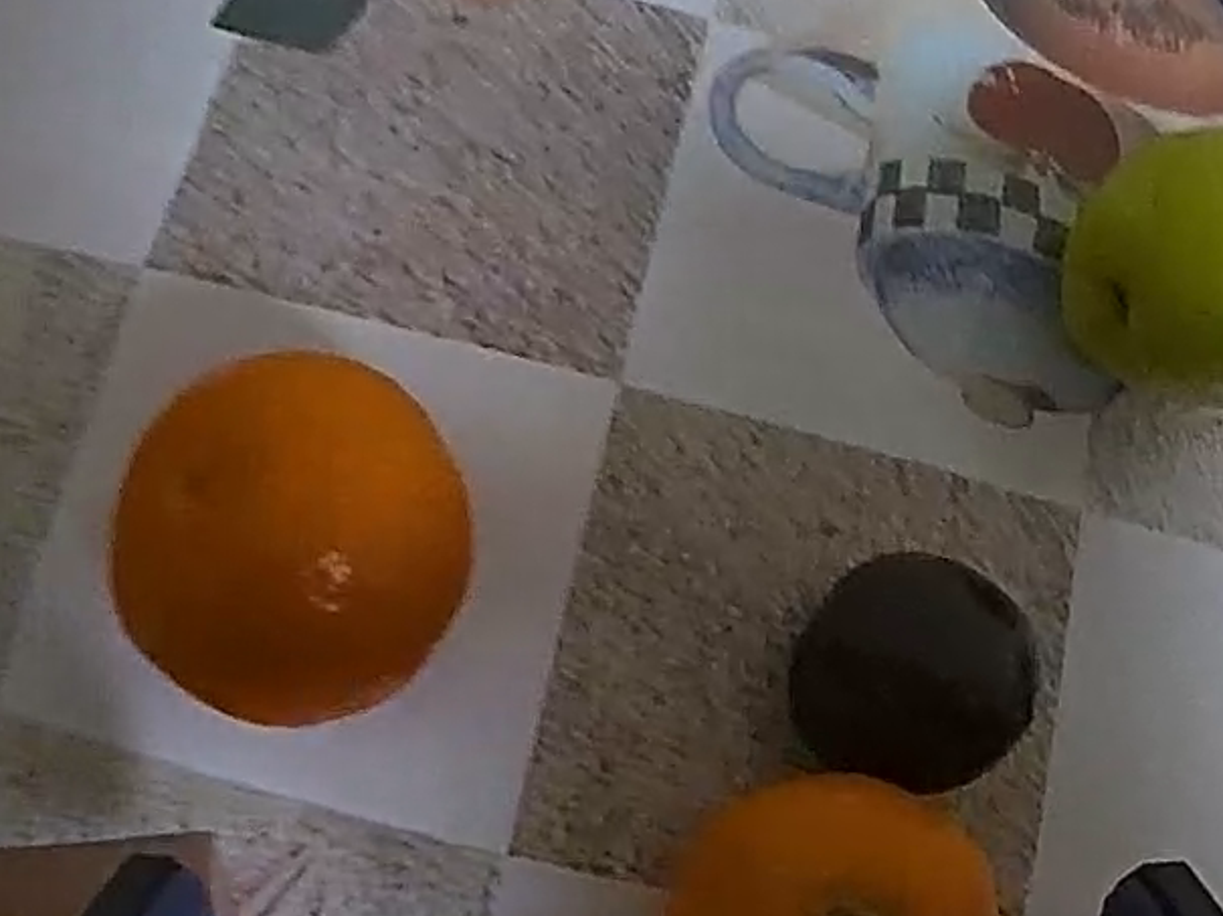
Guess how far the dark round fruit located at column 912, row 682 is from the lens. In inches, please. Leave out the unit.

5.2

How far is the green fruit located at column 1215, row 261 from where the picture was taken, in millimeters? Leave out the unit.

140

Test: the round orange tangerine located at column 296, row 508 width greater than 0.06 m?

No

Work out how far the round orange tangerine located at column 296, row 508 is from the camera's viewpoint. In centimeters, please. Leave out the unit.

11.6

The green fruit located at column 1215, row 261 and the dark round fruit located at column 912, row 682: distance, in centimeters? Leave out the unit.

6.5

